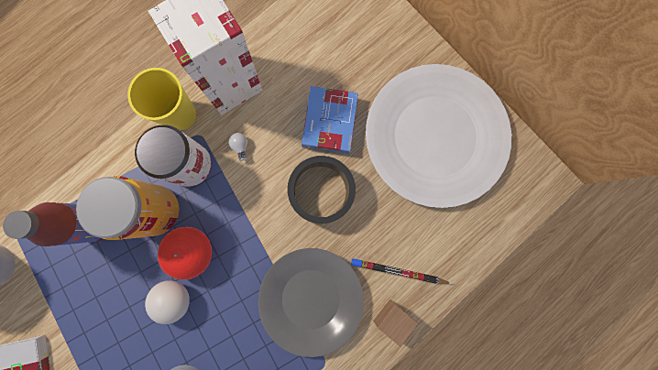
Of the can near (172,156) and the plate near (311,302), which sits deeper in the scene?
The plate.
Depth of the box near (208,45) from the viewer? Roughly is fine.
About 16 inches.
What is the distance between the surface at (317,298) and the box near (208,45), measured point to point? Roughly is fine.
About 15 inches.
